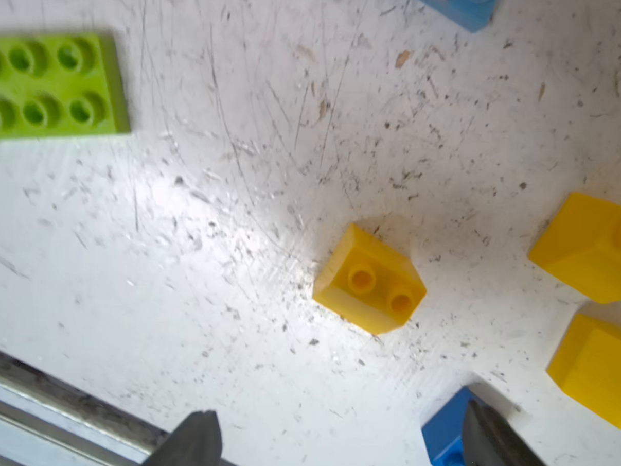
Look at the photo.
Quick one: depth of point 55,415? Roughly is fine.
17 cm

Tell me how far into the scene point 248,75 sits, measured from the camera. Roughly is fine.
13 cm

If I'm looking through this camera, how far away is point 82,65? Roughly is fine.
12 cm

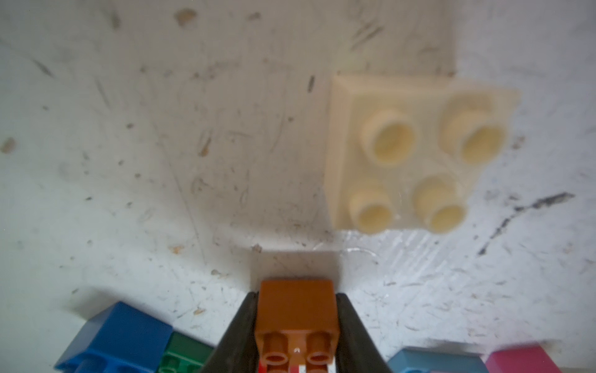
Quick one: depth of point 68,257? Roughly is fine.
8 cm

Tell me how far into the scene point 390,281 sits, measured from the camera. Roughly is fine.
10 cm

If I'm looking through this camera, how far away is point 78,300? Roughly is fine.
10 cm

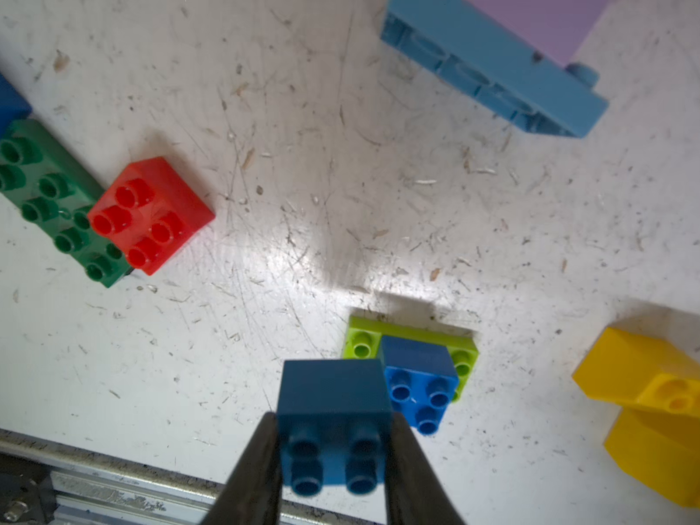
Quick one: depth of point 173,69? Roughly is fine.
10 cm

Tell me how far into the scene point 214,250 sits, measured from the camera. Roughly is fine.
13 cm

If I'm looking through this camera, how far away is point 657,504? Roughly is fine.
20 cm

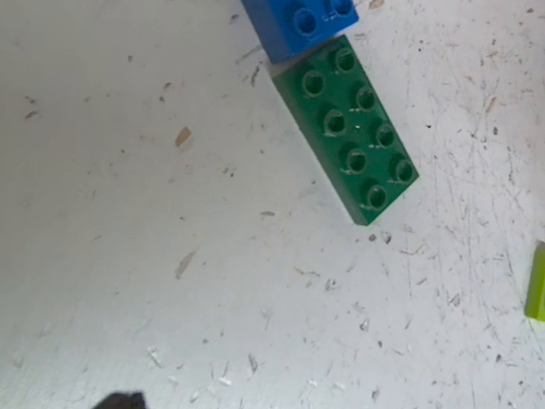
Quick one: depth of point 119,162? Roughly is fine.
19 cm

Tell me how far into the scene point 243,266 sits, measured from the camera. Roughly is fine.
20 cm

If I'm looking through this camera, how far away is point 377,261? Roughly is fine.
22 cm

